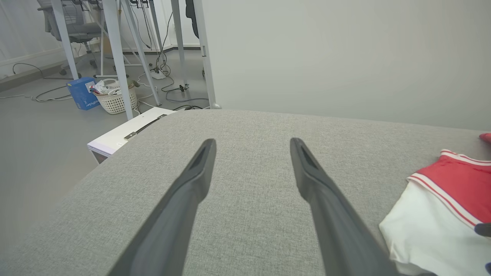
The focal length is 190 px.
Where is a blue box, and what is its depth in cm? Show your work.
Position in the image: (86, 100)
Endpoints: (79, 78), (89, 109)
Size in the image = sqrt((89 - 79)^2 + (109 - 78)^2) = 33 px
Real size ≈ 21.1 cm
Distance from the camera = focal length * real size / size in the image = 190 * 21.1 / 33 = 121.5 cm
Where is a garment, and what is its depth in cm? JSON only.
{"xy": [435, 244], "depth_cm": 16.8}
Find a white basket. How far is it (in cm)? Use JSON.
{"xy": [111, 102], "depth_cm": 118.6}
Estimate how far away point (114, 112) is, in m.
1.229
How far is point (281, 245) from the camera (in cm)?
18.0
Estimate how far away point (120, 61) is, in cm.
88.6
